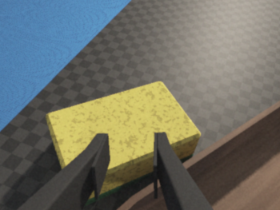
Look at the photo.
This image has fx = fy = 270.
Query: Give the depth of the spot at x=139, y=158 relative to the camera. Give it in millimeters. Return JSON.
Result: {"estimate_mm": 162}
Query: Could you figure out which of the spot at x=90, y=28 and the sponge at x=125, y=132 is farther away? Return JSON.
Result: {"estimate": "spot at x=90, y=28"}
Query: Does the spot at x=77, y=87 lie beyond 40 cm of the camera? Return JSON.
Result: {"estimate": false}
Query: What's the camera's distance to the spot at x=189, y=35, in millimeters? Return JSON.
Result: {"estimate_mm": 307}
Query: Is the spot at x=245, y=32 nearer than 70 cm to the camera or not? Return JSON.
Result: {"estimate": true}
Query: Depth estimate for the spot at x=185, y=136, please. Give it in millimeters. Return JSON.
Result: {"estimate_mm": 174}
